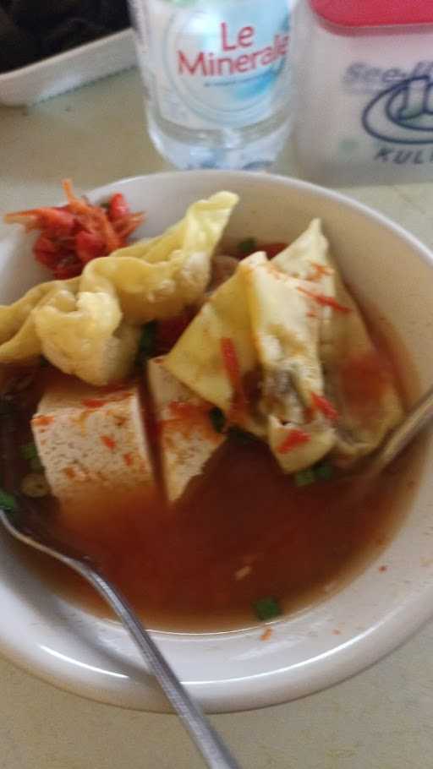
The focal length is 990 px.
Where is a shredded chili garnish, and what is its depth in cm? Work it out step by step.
Location: (77, 231)
Edge pixels: (8, 223), (143, 220)
Apparent size = √((143 - 8)² + (223 - 220)²) = 135 px
True size ≈ 4.7 cm
Depth = focal length × true size / apparent size = 990 × 4.7 / 135 = 34.5 cm
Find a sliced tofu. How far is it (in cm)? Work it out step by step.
Location: (179, 429)
Edge pixels: (162, 357), (181, 495)
Apparent size = √((181 - 162)² + (495 - 357)²) = 139 px
True size ≈ 4.7 cm
Depth = focal length × true size / apparent size = 990 × 4.7 / 139 = 33.5 cm
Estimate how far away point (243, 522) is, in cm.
33.0
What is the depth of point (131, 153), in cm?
41.3
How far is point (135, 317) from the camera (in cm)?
34.3
